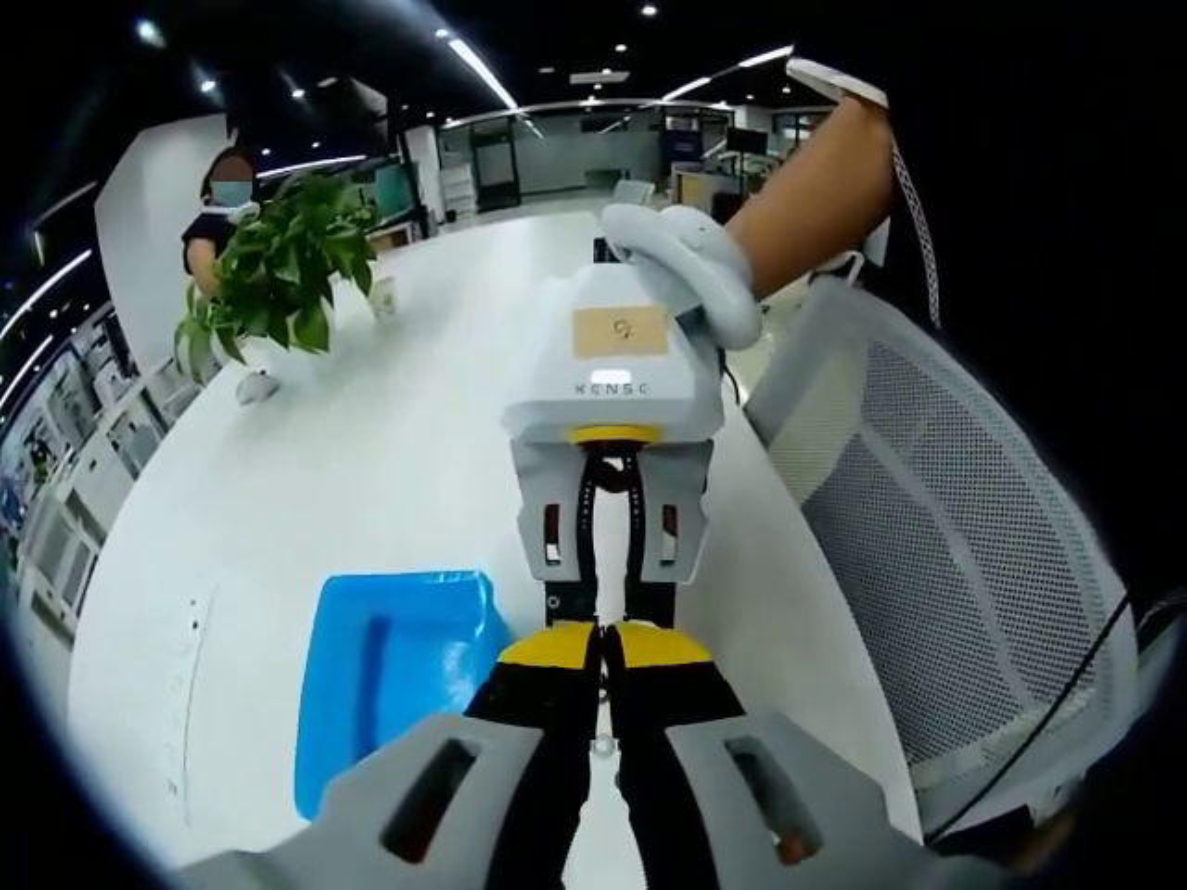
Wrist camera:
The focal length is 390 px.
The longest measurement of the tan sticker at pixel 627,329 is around 25 millimetres.
